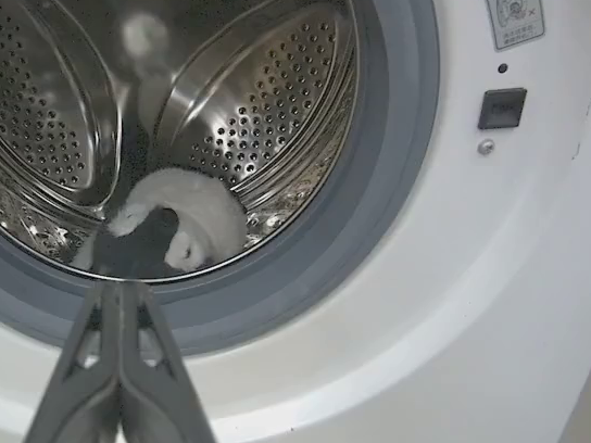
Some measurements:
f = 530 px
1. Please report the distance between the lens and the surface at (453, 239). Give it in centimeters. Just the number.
38.2
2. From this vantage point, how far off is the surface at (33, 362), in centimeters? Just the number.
36.5
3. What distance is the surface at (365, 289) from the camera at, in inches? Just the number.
15.4
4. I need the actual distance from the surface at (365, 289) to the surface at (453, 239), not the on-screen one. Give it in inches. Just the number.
2.5
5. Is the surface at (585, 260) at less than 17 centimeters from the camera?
no
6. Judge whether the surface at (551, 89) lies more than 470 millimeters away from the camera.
no
